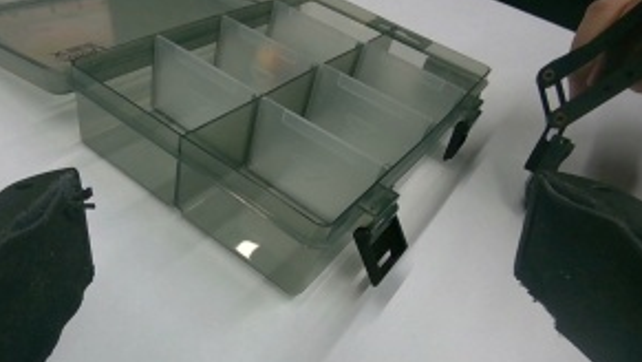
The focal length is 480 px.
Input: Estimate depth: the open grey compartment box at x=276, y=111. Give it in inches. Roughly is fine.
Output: around 8 in
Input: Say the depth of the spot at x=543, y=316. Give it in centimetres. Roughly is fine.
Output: around 22 cm
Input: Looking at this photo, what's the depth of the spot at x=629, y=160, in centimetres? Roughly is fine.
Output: around 36 cm
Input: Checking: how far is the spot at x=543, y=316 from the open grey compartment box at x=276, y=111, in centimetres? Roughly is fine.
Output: around 15 cm
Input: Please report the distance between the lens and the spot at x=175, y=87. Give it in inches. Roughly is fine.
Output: around 9 in
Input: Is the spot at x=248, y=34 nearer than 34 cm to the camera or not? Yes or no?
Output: yes
